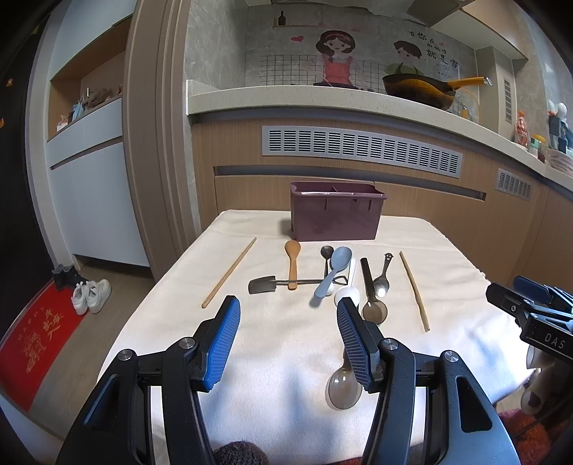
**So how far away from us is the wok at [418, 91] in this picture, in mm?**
around 536 millimeters

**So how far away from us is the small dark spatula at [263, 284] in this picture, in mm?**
around 315 millimeters

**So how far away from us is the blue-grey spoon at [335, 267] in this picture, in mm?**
around 348 millimeters

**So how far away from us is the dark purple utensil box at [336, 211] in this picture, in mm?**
around 407 millimeters

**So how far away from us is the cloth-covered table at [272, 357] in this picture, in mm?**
around 210 millimeters

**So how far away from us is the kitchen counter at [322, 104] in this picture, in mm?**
around 441 millimeters

